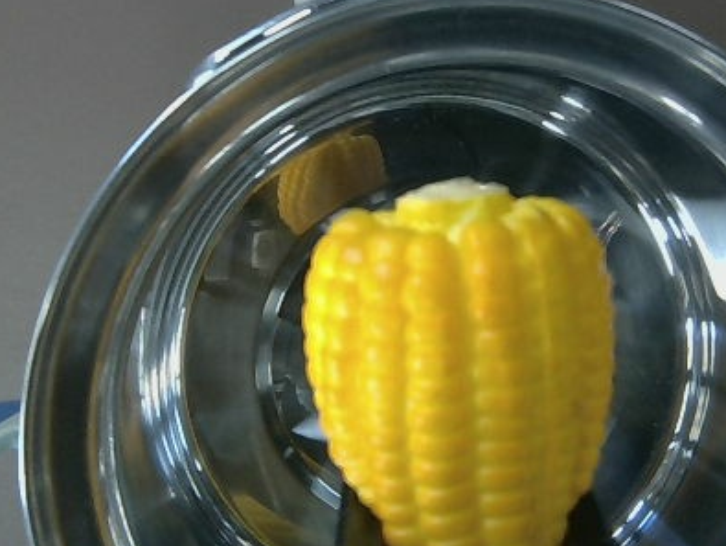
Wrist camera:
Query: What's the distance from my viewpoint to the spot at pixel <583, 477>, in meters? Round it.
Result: About 0.13m from the camera.
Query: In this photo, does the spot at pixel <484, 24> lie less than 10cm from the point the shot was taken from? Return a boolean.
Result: false
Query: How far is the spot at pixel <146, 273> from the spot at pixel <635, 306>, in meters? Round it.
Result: Around 0.18m, point to point.
